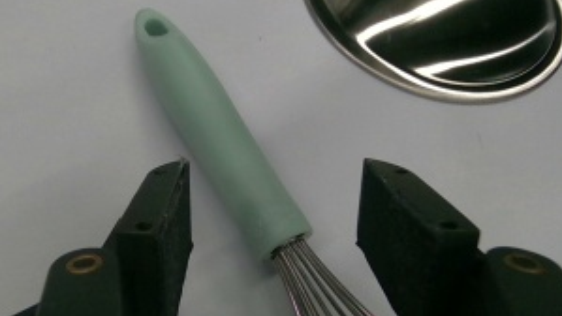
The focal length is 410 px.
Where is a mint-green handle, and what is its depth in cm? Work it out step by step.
Location: (190, 91)
Endpoints: (189, 145), (238, 114)
Span in pixels = sqrt((238 - 189)^2 + (145 - 114)^2) = 58 px
Actual span: about 2.3 cm
Distance from the camera = focal length * actual span / span in pixels = 410 * 2.3 / 58 = 16.3 cm
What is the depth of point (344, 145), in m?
0.180
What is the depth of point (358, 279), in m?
0.156
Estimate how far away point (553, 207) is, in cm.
17.3
